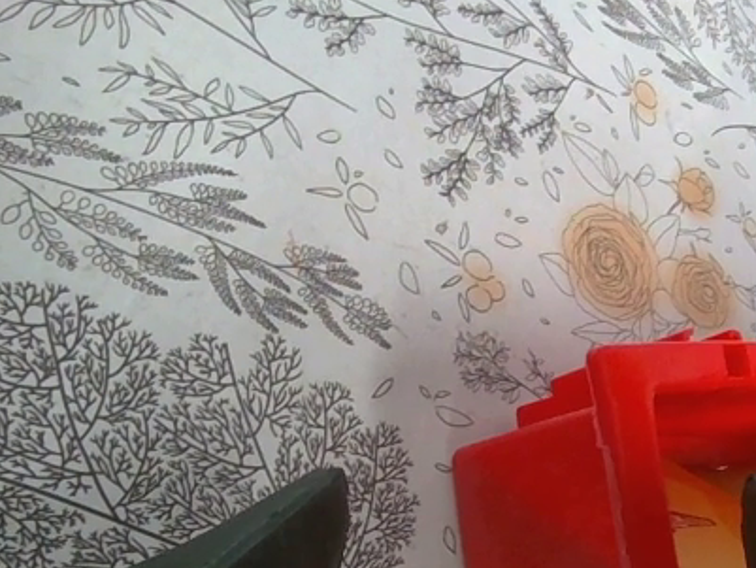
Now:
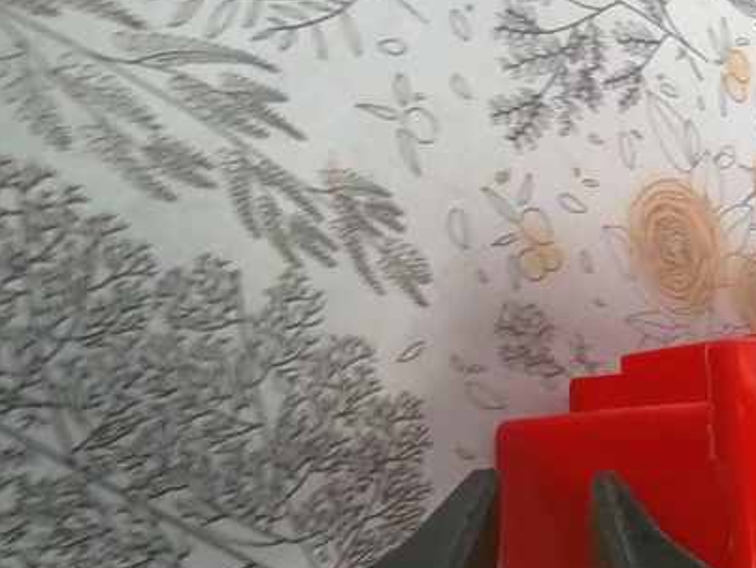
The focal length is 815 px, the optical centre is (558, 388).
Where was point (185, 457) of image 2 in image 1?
[204, 501]
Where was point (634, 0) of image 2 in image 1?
[538, 56]
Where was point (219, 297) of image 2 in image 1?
[213, 367]
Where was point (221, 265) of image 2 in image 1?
[211, 340]
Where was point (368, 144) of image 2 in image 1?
[321, 220]
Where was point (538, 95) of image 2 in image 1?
[463, 153]
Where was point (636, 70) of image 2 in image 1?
[549, 115]
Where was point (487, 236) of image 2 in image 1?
[435, 281]
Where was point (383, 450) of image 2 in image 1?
[371, 473]
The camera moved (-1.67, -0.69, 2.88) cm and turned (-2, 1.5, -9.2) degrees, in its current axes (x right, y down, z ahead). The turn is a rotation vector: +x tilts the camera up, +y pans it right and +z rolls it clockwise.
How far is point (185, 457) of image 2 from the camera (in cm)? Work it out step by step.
In image 1: (204, 501)
Lens distortion: small
With the camera's turn undone = (204, 501) rotated by (2, -1.5, 9.2) degrees = (168, 413)
Shift in y = 413 - 457 = -44 px
Pixels from centre = 413 - 388 = 25 px
Depth = (focal length * move down - pixels from centre * move ahead) / shift = (815 * (-0.69) - 25 * 2.88) / (-44) = (-562.35 - 72) / (-44) = -634.35 / (-44) = 14.4 cm
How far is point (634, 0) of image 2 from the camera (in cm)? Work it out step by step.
In image 1: (538, 56)
Lens distortion: small
With the camera's turn undone = (538, 56) rotated by (2, -1.5, 9.2) degrees = (573, 22)
Shift in x = 573 - 634 = -61 px
Pixels from centre = 573 - 558 = 15 px
Depth = (focal length * move right - pixels from centre * move ahead) / shift = (815 * (-1.67) - 15 * 2.88) / (-61) = (-1361.05 - 43.2) / (-61) = -1404.25 / (-61) = 23.0 cm
